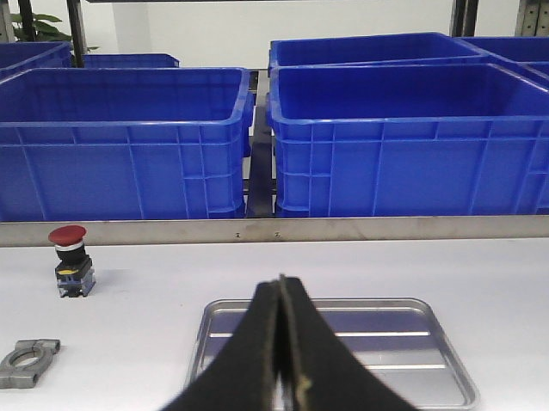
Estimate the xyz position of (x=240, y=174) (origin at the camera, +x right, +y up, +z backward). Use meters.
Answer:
(-0.049, 0.044, -0.612)

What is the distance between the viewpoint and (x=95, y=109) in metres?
0.836

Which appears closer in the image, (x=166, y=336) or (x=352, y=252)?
(x=166, y=336)

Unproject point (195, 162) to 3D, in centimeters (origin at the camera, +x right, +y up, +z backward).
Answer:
(-10.6, 5.9, -57.0)

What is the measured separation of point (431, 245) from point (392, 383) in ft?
0.899

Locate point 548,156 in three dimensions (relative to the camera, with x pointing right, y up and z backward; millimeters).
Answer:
(366, 65, -572)

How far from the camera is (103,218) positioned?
2.015ft

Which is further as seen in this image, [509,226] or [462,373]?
[509,226]

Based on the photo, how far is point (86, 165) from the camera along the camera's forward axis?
57.0 centimetres

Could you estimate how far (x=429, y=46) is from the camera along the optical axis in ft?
3.648

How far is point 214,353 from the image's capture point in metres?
0.402

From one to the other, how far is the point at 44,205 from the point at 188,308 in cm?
28.6

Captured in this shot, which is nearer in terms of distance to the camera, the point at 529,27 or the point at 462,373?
the point at 462,373

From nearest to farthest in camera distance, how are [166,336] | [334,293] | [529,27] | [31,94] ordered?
1. [166,336]
2. [334,293]
3. [31,94]
4. [529,27]

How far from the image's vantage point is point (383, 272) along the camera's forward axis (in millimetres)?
534

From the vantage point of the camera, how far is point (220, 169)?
57.9 centimetres

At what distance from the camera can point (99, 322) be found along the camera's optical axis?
0.450 metres

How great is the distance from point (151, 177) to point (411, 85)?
20.99 inches

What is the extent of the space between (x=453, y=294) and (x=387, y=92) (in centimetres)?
46.7

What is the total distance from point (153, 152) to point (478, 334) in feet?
1.427

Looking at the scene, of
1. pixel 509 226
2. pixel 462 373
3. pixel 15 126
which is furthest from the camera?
pixel 509 226

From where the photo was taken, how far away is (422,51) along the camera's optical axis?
1122mm

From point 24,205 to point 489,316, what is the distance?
607mm
